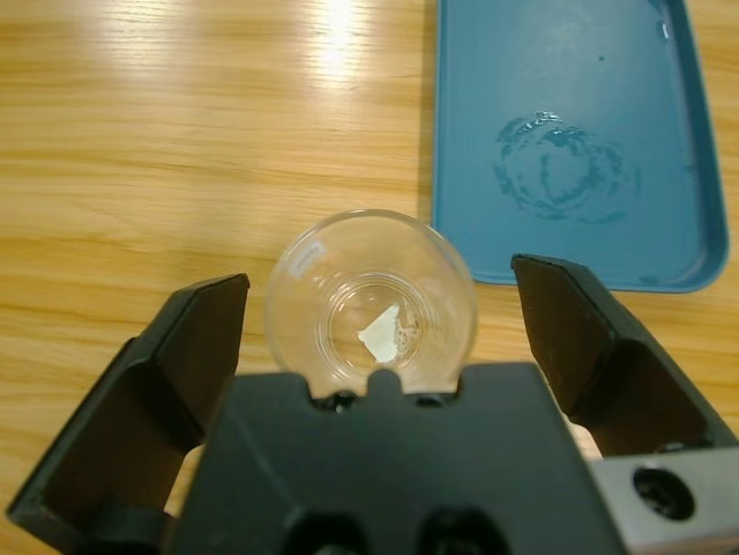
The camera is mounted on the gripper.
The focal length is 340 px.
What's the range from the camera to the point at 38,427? It's roughly 19.0 centimeters from the lens.
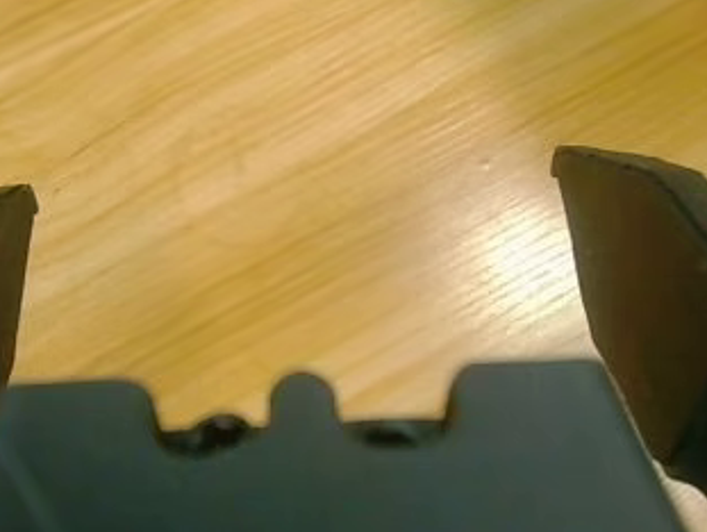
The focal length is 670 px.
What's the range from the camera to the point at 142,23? It's roughly 27.4 centimeters from the lens.
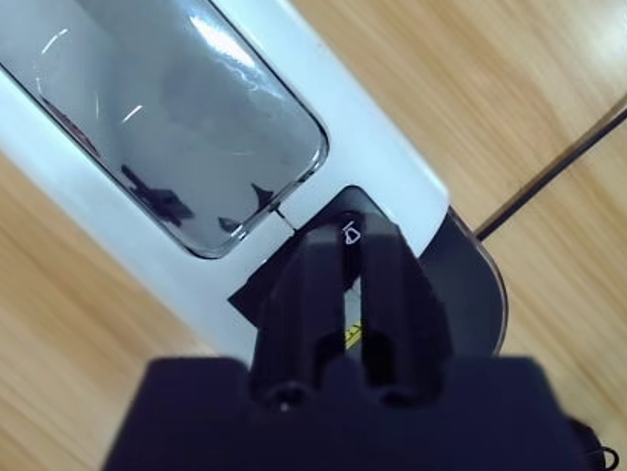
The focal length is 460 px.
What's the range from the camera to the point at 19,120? It's roughly 12.8 centimeters from the lens.
